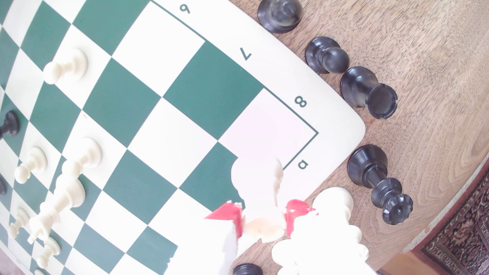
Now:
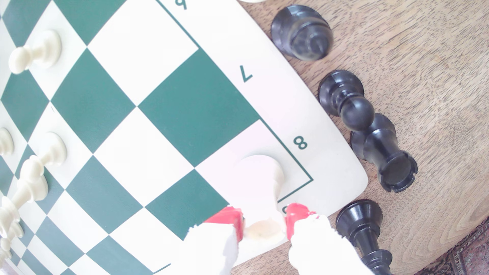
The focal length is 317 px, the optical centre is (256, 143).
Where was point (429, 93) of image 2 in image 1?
[397, 42]
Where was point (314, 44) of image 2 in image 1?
[286, 9]
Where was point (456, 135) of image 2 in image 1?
[432, 74]
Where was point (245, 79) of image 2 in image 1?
[246, 57]
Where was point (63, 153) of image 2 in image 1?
[98, 153]
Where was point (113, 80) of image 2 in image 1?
[139, 79]
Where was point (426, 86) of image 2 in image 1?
[393, 37]
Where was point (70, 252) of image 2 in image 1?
[110, 255]
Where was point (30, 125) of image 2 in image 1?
[63, 136]
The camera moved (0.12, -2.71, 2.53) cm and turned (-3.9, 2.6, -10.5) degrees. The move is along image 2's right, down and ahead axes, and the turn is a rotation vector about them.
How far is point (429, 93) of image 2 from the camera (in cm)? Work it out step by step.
Same point in image 1: (397, 42)
Lens distortion: too large to triangulate
Depth by eye ≈ 11.8 cm
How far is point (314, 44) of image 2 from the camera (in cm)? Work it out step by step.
Same point in image 1: (286, 9)
Lens distortion: too large to triangulate
Depth by eye ≈ 7.2 cm
